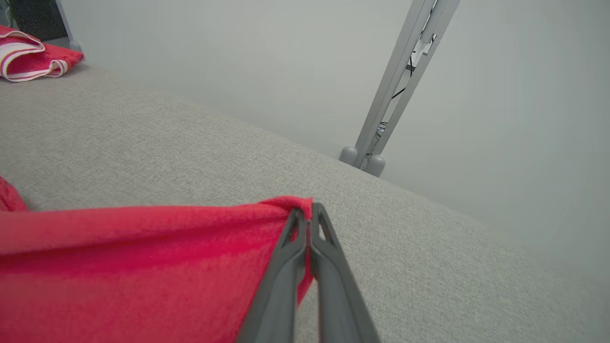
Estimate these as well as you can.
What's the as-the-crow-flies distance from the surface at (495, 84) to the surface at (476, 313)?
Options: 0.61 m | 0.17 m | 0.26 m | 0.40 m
0.40 m

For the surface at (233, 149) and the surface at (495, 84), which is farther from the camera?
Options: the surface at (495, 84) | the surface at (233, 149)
the surface at (495, 84)

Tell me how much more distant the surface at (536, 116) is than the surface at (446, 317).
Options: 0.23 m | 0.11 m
0.23 m

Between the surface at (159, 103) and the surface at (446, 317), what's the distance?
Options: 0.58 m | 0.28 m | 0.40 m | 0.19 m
0.40 m

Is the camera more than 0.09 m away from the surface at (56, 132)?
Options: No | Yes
Yes

